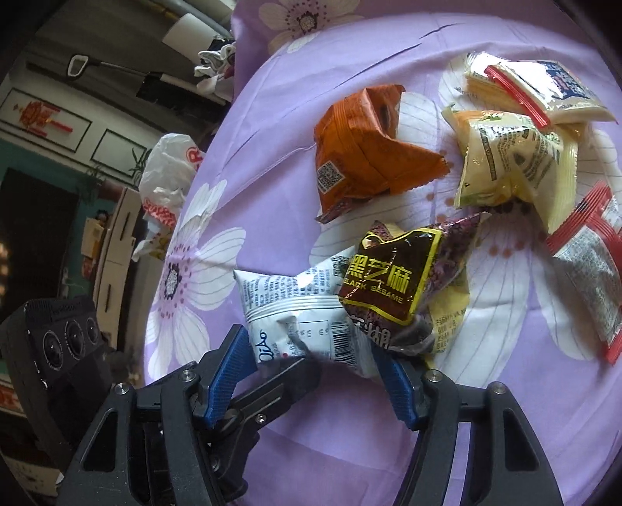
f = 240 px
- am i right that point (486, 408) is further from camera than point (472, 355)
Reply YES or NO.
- NO
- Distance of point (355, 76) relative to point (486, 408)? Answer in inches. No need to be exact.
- 10 in
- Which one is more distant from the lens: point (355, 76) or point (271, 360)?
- point (355, 76)
